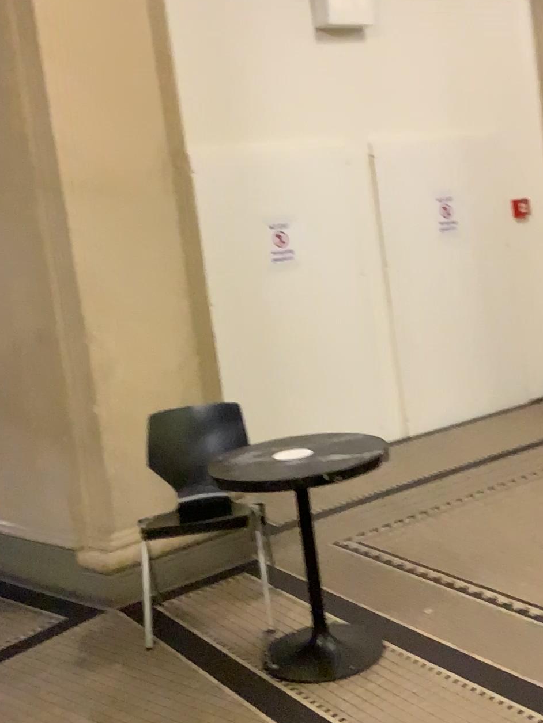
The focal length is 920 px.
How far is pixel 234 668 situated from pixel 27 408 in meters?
1.74

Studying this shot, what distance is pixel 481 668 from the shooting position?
308cm

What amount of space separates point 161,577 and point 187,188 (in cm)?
184

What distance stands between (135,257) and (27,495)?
1.31 m

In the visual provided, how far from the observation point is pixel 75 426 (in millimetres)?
4236

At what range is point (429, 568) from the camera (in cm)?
400

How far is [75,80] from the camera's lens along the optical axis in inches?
160

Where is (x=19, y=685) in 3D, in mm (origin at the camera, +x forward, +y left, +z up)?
(3463, 908, -1163)

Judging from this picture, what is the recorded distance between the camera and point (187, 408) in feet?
13.7

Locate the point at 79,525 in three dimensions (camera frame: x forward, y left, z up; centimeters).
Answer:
(432, 88, -75)

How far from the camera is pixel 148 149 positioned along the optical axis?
422 cm

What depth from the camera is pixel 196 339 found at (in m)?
4.42

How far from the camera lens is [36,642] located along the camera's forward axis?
12.5ft

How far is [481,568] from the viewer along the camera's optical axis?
154 inches

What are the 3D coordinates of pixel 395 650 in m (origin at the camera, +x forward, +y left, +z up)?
(3.29, -0.43, -1.01)

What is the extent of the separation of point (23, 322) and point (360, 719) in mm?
2429
